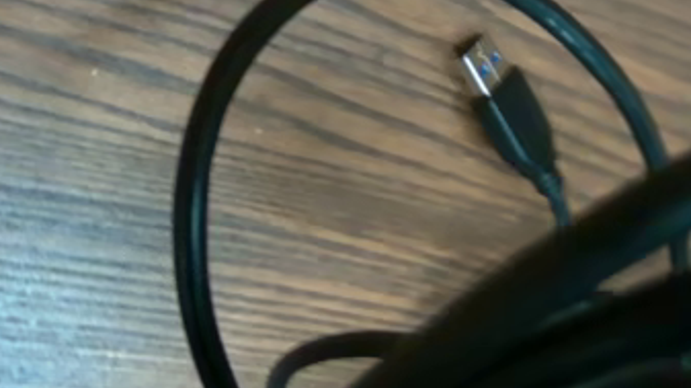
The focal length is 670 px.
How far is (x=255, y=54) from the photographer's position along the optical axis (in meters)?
0.153

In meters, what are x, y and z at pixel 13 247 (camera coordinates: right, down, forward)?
(-0.079, 0.013, 0.155)

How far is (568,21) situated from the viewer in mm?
182

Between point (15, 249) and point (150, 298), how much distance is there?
0.117 feet

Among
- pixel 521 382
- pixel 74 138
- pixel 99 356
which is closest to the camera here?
pixel 521 382

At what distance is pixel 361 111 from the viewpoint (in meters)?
0.174

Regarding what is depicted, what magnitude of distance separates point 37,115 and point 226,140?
4.3cm

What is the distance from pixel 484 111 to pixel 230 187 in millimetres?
72

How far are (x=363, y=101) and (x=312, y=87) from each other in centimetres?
1.5

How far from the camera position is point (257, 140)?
0.167 meters

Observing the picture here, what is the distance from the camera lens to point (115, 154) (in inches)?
6.10

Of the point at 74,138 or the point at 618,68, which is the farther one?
the point at 618,68

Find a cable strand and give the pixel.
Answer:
(484,343)

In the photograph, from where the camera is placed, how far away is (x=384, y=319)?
8.07 inches

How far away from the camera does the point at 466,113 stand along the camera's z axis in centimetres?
18.6

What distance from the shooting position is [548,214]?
21.2 centimetres

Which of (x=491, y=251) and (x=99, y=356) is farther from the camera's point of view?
(x=491, y=251)

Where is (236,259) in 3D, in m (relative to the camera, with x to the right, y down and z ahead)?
(-0.029, 0.018, 0.178)
